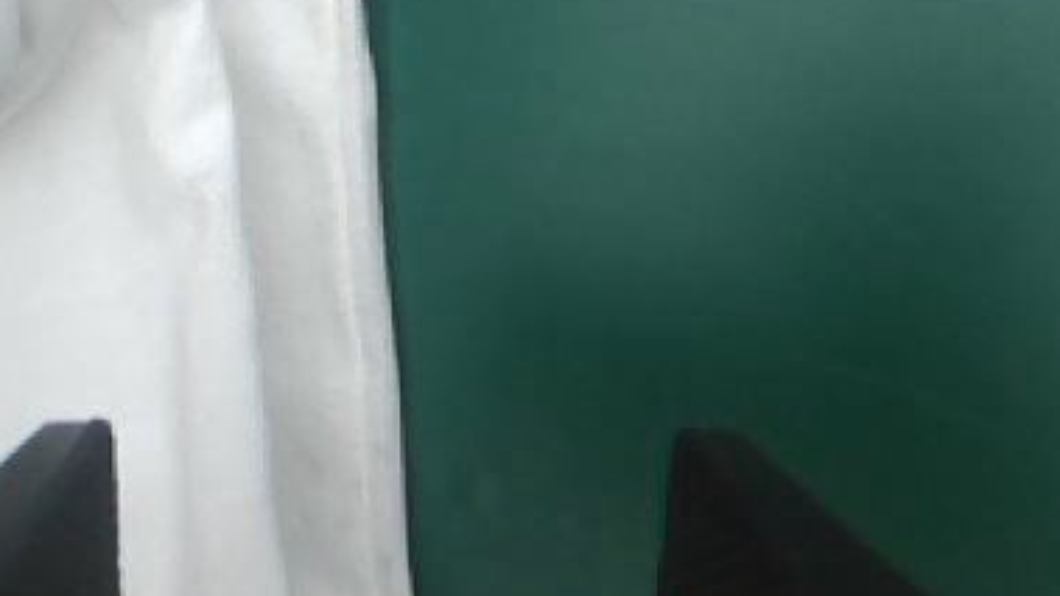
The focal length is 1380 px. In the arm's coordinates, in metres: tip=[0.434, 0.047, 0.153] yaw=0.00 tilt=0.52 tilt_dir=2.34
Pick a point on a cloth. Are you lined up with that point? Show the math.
Cloth: pixel (102, 121)
Spot straight below the gripper: (583, 400)
Gap right in the image ≈ -0.074 m
Gap up in the image ≈ 0.038 m
Image right, in the arm's axes = (cos(yaw), sin(yaw)) = (cos(0.00), sin(0.00)) = (1.000, 0.000)
Image up, in the arm's axes = (-sin(yaw), cos(yaw)) = (0.000, 1.000)
Move = gap right * image right + gap up * image up = -0.074 * (1.000, 0.000) + 0.038 * (0.000, 1.000) = (-0.074, 0.038) m
Goal = tip + move = (0.434, 0.047) + (-0.074, 0.038) = (0.360, 0.085) m
Distance to move = sqrt((-0.074)^2 + 0.038^2) = 0.083 m
Lined up (within 0.02 m)? 0.083 >= 0.02, so no
